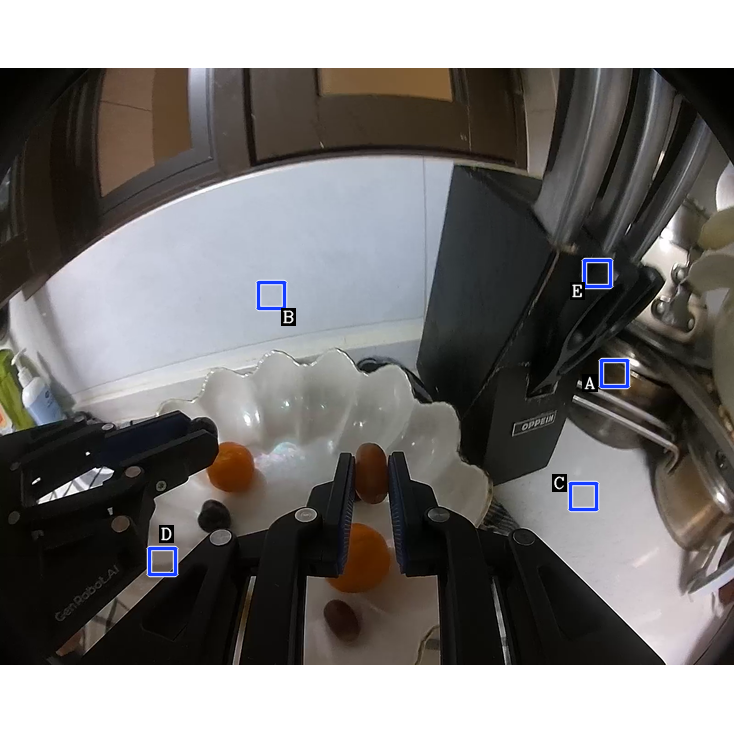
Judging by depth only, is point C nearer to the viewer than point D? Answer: no
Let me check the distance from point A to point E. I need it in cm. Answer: The straight-line distance between point A and point E is 18.2 centimeters.
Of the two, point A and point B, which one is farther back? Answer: Between point A and point B, the greater distance from the camera belongs to point B.
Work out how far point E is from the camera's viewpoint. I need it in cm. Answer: Seen from the camera, point E lies at a depth of 7.8 centimeters.
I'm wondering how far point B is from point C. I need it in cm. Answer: Measured point to point, point C and point B are 36.9 centimeters apart.
